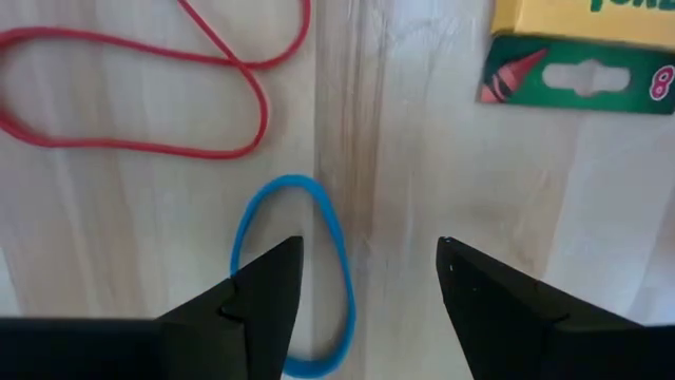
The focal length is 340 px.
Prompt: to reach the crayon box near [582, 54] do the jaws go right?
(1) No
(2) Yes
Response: 2

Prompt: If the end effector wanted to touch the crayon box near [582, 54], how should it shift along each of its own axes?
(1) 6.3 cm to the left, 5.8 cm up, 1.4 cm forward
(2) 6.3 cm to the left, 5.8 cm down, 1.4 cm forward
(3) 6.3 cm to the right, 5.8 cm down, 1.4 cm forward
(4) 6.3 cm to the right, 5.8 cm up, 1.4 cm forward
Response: 4

